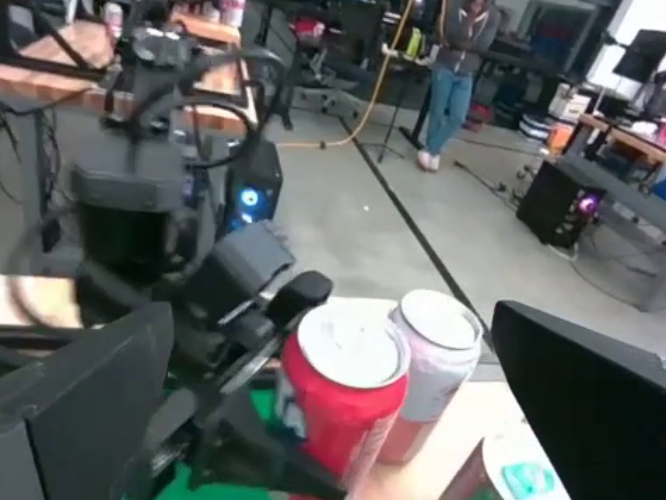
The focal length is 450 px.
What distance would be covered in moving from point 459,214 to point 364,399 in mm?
3229

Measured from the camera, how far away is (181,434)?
20.2 cm

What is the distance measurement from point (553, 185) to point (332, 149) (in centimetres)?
170.1

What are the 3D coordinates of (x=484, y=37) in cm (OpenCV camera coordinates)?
(126.5, -178.2, 386.7)

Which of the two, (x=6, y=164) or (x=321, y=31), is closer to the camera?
(x=6, y=164)

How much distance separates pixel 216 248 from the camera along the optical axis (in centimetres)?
23.3

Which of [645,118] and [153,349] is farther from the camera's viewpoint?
[645,118]

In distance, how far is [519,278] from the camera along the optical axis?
107.57 inches

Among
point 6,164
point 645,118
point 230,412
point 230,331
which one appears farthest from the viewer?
point 645,118

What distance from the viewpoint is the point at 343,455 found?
22.4cm

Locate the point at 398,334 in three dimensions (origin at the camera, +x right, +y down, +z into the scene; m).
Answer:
(0.033, 0.043, 0.240)

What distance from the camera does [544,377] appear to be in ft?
0.303

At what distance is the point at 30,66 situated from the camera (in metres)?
1.276

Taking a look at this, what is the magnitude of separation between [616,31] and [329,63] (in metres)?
2.552

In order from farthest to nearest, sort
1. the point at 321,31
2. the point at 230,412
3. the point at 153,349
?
the point at 321,31, the point at 230,412, the point at 153,349

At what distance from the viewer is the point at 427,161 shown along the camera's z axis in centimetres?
392.5

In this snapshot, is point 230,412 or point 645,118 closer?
point 230,412

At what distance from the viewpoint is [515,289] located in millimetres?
2612

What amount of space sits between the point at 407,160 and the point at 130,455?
13.489ft

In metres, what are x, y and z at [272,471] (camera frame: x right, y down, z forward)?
(-0.030, 0.110, 0.225)

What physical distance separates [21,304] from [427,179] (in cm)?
347.5

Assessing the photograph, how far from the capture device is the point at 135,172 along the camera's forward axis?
0.228m

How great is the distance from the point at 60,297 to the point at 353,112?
4.270m
